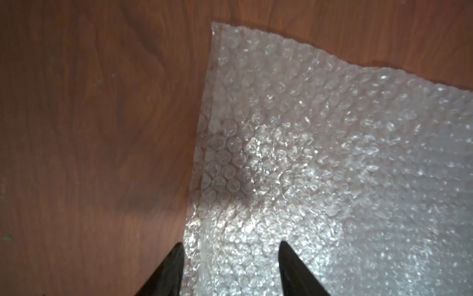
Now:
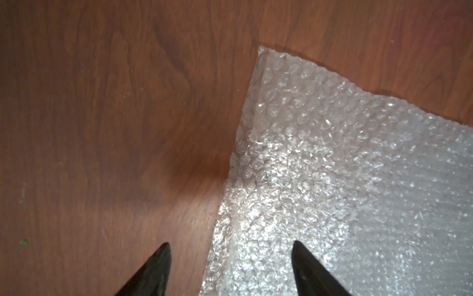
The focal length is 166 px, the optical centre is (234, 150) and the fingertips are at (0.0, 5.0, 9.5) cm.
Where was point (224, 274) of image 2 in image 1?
[199, 280]
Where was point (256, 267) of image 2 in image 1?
[236, 272]
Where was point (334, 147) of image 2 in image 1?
[314, 133]
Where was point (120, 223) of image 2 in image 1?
[101, 218]
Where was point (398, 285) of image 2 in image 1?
[412, 290]
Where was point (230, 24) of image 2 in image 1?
out of view
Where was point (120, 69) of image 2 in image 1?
[89, 55]
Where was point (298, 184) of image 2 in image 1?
[276, 178]
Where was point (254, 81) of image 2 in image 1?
[212, 63]
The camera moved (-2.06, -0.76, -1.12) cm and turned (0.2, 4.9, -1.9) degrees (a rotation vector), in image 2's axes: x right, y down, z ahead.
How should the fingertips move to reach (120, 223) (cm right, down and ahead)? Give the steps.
Same point in image 1: (101, 218)
Lens distortion: small
With the camera's turn undone = (101, 218) rotated by (-0.2, -4.9, 1.9) degrees = (73, 219)
Disparity in x = 73 − 120 = -47 px
Pixels from centre = 73 − 234 = -161 px
Depth = (focal length × move right − pixels from centre × move ahead) / disparity = (166 × (-2.06) − (-161) × (-1.12)) / (-47) = (-341.96 − 180.32) / (-47) = -522.28 / (-47) = 11.1 cm
Right of the camera ≈ -7.6 cm
Down from the camera ≈ 4.5 cm
From the fingertips = (right, down, depth) − fingertips = (-7.6, 4.5, 11.1) − (0.0, 5.0, 9.5) = (-7.6, -0.5, 1.6) cm
Between the fingers? no
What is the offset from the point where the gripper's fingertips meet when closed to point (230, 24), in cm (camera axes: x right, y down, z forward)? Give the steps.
Same point in image 1: out of view, so can't triangulate
Estimated depth ≈ 10.5 cm
Right of the camera ≈ -0.2 cm
Down from the camera ≈ -7.5 cm
From the fingertips = (right, down, depth) − fingertips = (-0.2, -7.5, 10.5) − (0.0, 5.0, 9.5) = (-0.2, -12.5, 1.0) cm
Between the fingers? no
